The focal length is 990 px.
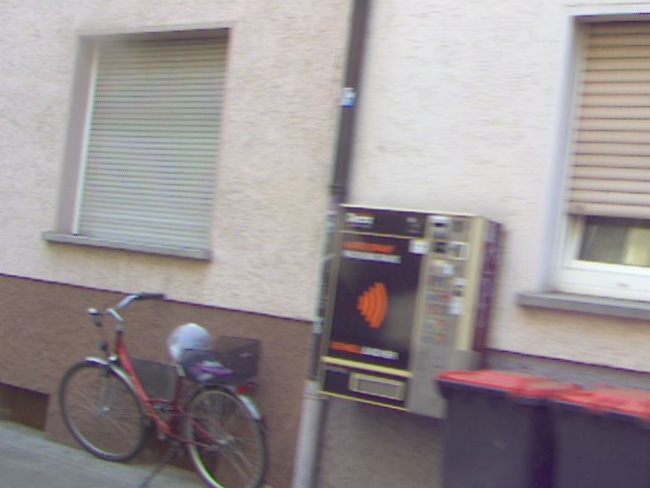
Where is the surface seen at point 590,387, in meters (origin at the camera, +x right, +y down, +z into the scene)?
(1.31, 0.68, 4.74)

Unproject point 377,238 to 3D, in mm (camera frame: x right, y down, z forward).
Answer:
(290, -25, 5379)

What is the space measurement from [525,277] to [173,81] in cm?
331

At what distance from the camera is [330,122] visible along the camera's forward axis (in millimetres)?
6091

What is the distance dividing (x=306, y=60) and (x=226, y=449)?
7.62 ft

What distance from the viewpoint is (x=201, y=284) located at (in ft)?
22.1

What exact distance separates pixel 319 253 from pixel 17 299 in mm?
3038

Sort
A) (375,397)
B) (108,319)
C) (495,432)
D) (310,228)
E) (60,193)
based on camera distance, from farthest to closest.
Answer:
(60,193)
(108,319)
(310,228)
(375,397)
(495,432)

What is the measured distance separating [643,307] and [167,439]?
10.4 feet

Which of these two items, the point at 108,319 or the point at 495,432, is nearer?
the point at 495,432

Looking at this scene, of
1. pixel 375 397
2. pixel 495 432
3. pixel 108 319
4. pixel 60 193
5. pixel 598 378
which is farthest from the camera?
pixel 60 193

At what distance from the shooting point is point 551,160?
506cm

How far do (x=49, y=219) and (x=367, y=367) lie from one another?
350 centimetres

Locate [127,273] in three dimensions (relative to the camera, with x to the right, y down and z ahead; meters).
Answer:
(-1.31, 0.21, 7.20)

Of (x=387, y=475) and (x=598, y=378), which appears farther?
(x=387, y=475)

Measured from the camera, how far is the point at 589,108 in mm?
5091

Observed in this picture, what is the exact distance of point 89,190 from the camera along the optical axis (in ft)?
25.7

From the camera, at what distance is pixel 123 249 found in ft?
23.5

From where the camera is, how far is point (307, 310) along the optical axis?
6.06 meters

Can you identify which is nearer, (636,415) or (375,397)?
(636,415)

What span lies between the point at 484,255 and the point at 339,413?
138 cm

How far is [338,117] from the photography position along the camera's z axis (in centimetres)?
606

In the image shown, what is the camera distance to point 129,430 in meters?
7.00
